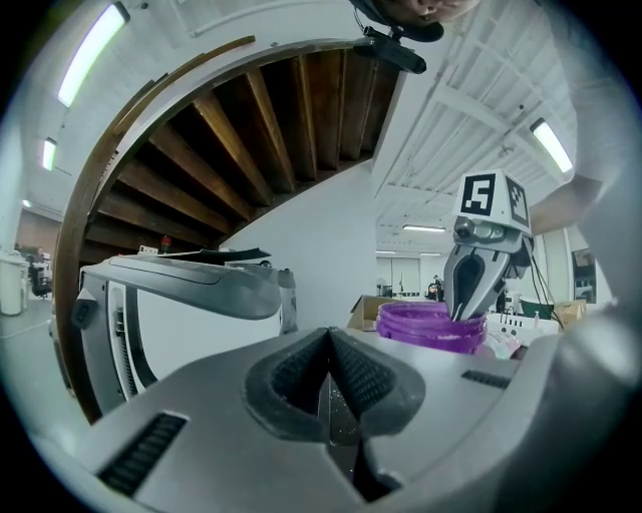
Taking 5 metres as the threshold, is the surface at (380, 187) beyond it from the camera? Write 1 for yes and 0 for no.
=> 0
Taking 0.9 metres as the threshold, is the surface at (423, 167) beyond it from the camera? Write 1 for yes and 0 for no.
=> 1
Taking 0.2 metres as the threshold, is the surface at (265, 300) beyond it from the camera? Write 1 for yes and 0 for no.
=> 1
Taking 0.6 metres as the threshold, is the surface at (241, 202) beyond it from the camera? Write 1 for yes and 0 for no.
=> 1
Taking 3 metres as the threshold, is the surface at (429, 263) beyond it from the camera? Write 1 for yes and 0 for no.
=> 1
